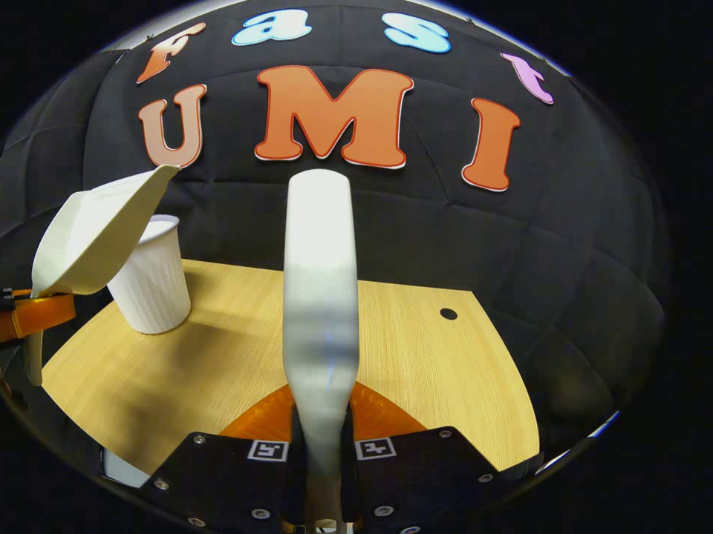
**Question:** what depth is the spot at column 194, row 231 at
(Unit: inches) Digits only.
**Answer:** 19.9

**Question:** Find out if the spot at pixel column 151, row 278 is farther than 6.3 inches from the camera
**Answer:** Yep

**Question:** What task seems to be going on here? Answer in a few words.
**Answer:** Handling a white cup

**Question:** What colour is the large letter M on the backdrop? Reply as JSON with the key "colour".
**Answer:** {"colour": "orange"}

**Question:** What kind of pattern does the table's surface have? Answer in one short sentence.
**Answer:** It has a light wood-grain pattern.

**Question:** Hey, which is nearer the camera, the spot at column 171, row 324 or the spot at column 138, row 374?
**Answer:** spot at column 138, row 374

**Question:** please estimate depth for the spot at column 311, row 127
(Unit: inches) Digits only.
**Answer:** 15.1

